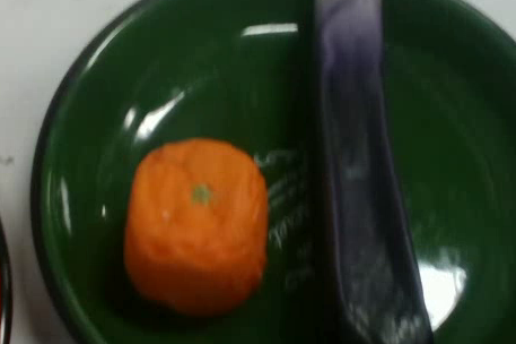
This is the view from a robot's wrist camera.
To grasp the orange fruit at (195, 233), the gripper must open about 2 in.
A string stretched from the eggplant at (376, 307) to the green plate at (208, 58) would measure 6 in.
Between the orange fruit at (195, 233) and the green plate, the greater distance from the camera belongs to the green plate.
